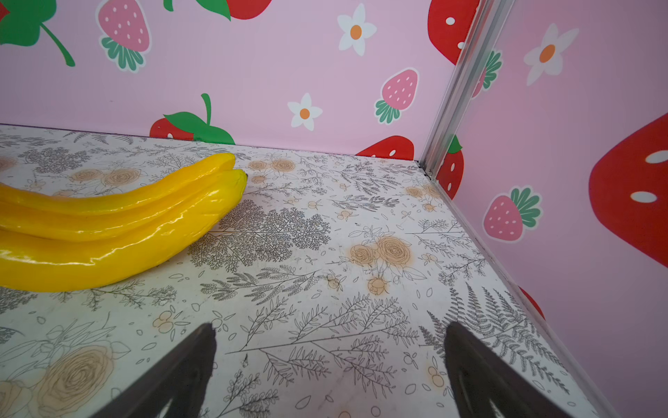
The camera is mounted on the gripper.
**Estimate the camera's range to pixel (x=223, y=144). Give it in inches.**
It's 18.0 inches away.

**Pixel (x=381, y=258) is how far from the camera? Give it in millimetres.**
It's about 268 millimetres away.

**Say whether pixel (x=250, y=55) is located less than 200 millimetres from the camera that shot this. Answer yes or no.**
no

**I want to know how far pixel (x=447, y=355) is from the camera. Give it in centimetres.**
Approximately 9.3 centimetres.

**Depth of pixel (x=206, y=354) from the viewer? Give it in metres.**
Estimated at 0.088 metres.

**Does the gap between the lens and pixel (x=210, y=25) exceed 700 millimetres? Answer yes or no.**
no

